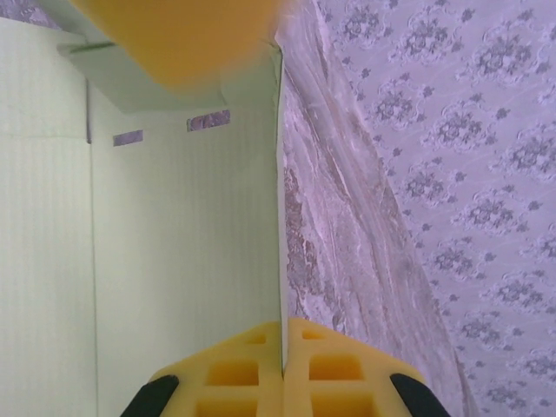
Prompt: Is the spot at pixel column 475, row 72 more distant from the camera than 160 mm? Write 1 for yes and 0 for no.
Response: 1

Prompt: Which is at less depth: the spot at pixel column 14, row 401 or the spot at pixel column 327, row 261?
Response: The spot at pixel column 14, row 401.

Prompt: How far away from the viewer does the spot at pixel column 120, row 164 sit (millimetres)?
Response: 194 mm.

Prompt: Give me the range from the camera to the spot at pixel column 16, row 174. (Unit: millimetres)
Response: 158 mm.

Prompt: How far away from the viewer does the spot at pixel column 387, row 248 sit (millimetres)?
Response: 423 mm.

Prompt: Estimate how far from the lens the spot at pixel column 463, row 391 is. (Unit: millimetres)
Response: 485 mm.

